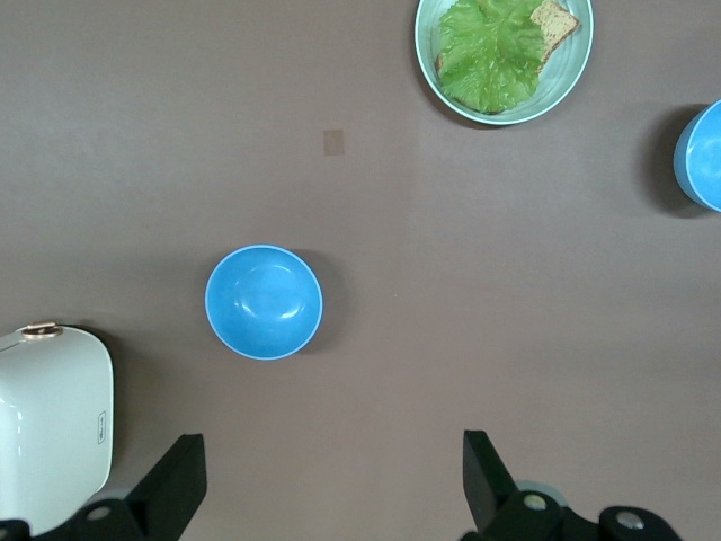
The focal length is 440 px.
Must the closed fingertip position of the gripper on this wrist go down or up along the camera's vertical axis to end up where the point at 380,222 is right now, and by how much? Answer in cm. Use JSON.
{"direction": "up", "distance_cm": 12.7}

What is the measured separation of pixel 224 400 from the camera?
1.898ft

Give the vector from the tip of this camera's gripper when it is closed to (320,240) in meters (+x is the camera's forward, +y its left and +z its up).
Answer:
(0.379, 0.044, 0.105)

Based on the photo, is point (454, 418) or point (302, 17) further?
point (454, 418)

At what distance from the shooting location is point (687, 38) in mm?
504

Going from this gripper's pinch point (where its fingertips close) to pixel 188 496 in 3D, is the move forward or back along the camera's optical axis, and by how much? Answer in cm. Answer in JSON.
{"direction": "back", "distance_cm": 2.9}

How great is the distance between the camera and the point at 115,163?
0.53m

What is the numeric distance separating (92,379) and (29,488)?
12.5cm

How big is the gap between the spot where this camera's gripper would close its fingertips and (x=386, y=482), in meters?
0.49

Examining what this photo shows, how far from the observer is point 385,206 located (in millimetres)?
536

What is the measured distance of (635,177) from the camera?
0.53 meters

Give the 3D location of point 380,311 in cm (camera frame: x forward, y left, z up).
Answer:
(55.7, -2.1, -4.6)

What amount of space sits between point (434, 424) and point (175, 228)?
1.376 ft

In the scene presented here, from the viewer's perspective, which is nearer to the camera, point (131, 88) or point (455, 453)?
point (131, 88)

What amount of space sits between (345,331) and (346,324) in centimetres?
1.1

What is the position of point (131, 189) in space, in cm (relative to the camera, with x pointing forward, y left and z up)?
(53.4, 28.7, 10.5)

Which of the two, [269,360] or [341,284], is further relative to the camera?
[341,284]

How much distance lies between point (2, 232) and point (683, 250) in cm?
85.3

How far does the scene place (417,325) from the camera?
55.9cm

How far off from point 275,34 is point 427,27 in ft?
0.57

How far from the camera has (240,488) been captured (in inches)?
23.57

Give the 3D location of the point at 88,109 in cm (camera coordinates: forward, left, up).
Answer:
(51.9, 33.1, 19.8)

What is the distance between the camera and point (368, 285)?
0.55 metres

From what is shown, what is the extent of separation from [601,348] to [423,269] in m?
0.26

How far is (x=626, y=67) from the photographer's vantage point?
509 millimetres
